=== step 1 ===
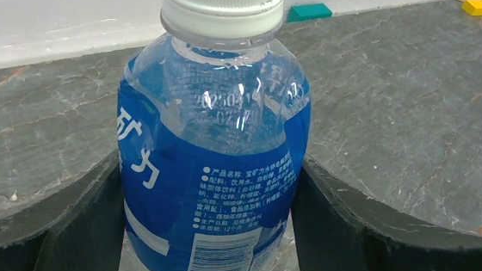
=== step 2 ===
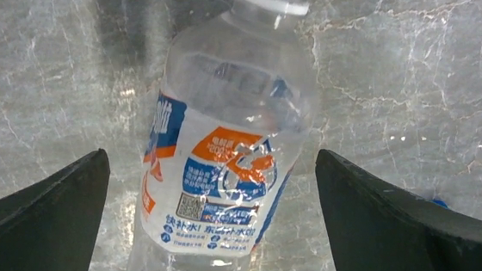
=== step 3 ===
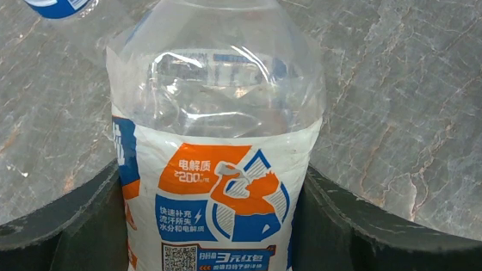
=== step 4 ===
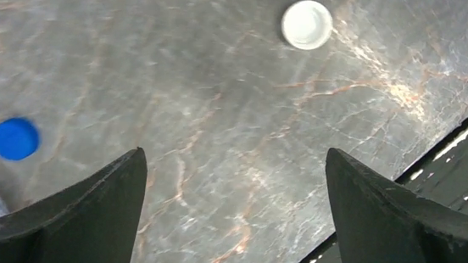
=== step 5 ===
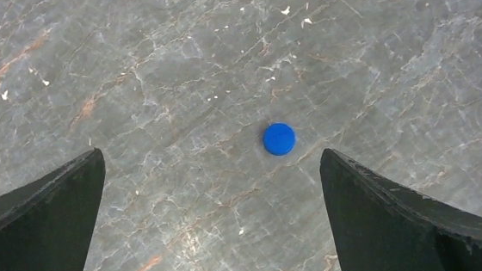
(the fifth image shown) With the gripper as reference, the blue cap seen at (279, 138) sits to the right.
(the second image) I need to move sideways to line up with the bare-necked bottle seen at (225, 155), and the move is 0.2 inches right.
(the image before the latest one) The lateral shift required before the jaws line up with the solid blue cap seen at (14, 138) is 6.2 inches left.
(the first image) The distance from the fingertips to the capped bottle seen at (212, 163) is 2.2 inches.
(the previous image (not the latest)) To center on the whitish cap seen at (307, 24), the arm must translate right.
